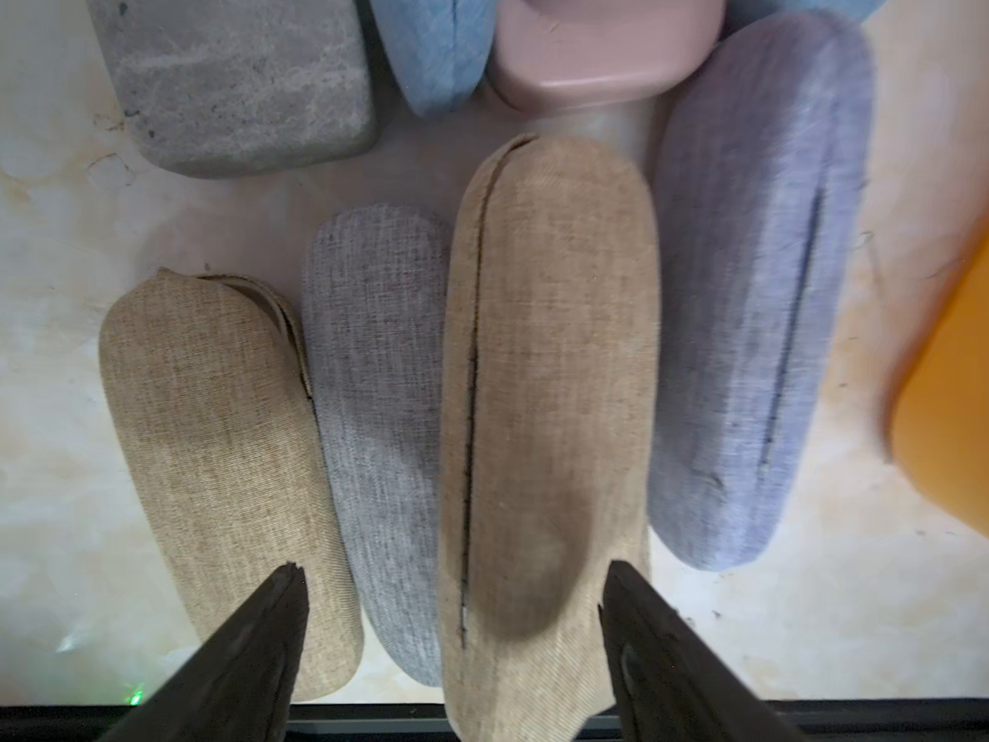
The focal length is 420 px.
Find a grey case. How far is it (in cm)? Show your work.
Position in the image: (239, 78)
Opposite edges: (114, 88), (369, 88)
Size in pixels = 369 - 114 = 255 px
Real size ≈ 6.3 cm
Distance from the camera = focal length · real size / size in pixels = 420 · 6.3 / 255 = 10.4 cm
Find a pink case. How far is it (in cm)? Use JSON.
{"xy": [577, 52], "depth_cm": 11.1}
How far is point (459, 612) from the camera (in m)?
0.10
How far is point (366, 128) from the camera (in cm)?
11.5
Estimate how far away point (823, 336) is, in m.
0.11
